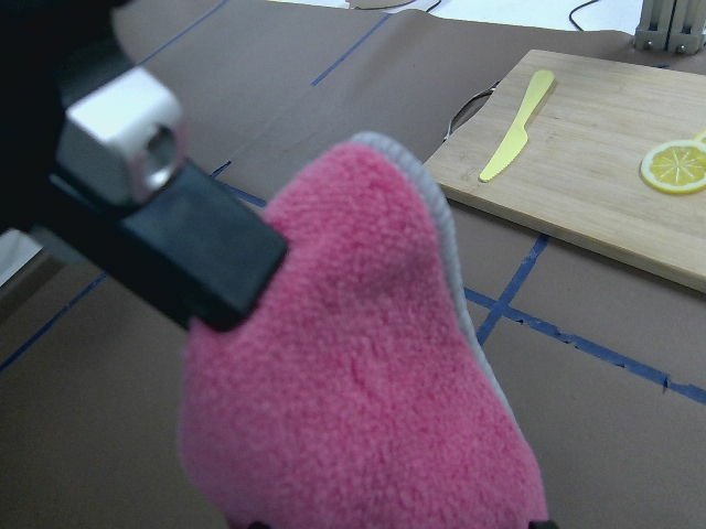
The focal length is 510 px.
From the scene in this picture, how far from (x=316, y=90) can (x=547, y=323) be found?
0.466m

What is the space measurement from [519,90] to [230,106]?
407 millimetres

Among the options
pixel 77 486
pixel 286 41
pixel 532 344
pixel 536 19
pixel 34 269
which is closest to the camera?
pixel 532 344

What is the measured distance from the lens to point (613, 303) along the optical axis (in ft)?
1.287

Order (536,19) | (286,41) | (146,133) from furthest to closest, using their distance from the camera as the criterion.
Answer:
(286,41)
(536,19)
(146,133)

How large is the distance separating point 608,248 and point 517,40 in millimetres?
362

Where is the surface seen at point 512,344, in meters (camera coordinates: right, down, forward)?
(0.122, 0.063, 0.394)

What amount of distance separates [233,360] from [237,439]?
2.0cm

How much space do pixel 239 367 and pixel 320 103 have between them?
61.5 cm

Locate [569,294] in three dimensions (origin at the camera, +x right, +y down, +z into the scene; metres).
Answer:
(0.172, 0.026, 0.407)

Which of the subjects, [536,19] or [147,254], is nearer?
[147,254]

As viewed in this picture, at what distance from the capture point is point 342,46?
0.763 metres

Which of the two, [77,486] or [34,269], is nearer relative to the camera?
[77,486]

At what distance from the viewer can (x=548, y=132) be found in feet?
1.661

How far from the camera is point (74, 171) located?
10.7 centimetres

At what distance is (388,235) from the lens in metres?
0.125

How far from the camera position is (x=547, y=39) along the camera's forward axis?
2.079 feet

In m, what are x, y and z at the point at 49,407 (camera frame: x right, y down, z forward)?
(-0.287, 0.136, 0.479)

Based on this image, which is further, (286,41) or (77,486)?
(286,41)

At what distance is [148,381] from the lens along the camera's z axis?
1.528 feet

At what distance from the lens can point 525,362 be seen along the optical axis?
382mm

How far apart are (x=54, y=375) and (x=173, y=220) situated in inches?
18.93

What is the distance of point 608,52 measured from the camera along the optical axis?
22.99 inches
